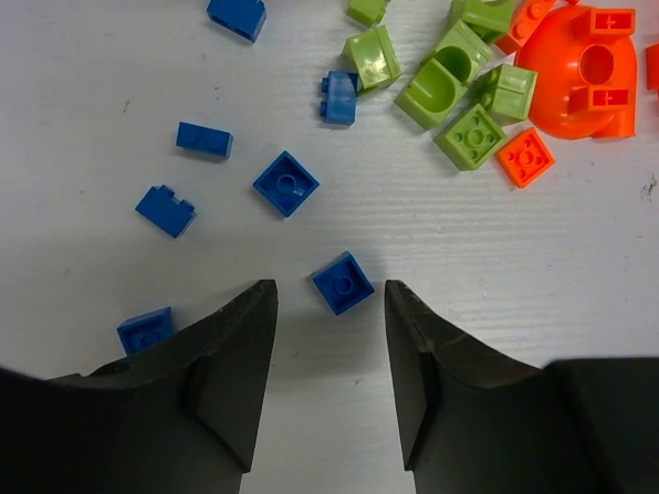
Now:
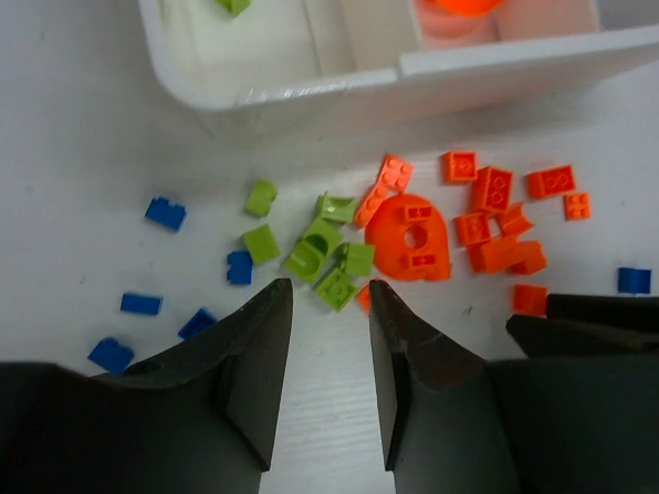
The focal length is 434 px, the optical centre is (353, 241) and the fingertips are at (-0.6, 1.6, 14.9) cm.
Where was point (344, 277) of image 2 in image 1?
[488, 118]
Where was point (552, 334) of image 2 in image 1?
out of view
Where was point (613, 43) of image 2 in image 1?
out of view
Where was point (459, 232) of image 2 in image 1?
[653, 69]
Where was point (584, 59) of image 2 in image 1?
out of view
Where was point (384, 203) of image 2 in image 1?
[550, 14]
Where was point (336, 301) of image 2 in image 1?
[473, 154]
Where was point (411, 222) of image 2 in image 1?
[595, 39]
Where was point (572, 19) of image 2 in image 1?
out of view
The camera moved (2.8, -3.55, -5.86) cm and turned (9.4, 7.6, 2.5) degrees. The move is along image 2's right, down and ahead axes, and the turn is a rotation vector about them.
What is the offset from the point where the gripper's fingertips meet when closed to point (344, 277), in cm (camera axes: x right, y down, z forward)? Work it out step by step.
In image 1: (488, 118)
Lens distortion: small
With the camera's turn undone = (488, 118) rotated by (-9.4, -7.6, -2.5) degrees = (420, 191)
Parallax in y = 191 - 277 = -86 px
Pixels from centre = 191 - 241 = -50 px
Depth = (focal length * move down - pixels from centre * move ahead) / parallax = (434 * (-3.55) - (-50) * (-5.86)) / (-86) = (-1540.7 - 293) / (-86) = -1833.7 / (-86) = 21.3 cm
Right of the camera = (x - centre x) * depth / focal length = (344 - 353) * 21.3 / 434 = -0.4 cm
Down from the camera = (y - centre y) * depth / focal length = (277 - 241) * 21.3 / 434 = 1.8 cm
From the fingertips = (right, down, depth) - fingertips = (-0.4, 1.8, 21.3) - (-0.6, 1.6, 14.9) = (0.2, 0.2, 6.4) cm
If I closed now, would that point be between the fingertips? no
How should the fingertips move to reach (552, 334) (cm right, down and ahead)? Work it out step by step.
In image 1: out of view, so can't triangulate
Depth by eye: about 20.7 cm
Right of the camera = (x - centre x) * depth / focal length = (552 - 353) * 20.7 / 434 = 9.5 cm
Down from the camera = (y - centre y) * depth / focal length = (334 - 241) * 20.7 / 434 = 4.4 cm
From the fingertips = (right, down, depth) - fingertips = (9.5, 4.4, 20.7) - (-0.6, 1.6, 14.9) = (10.1, 2.8, 5.8) cm
If I closed now, would that point be between the fingertips? no
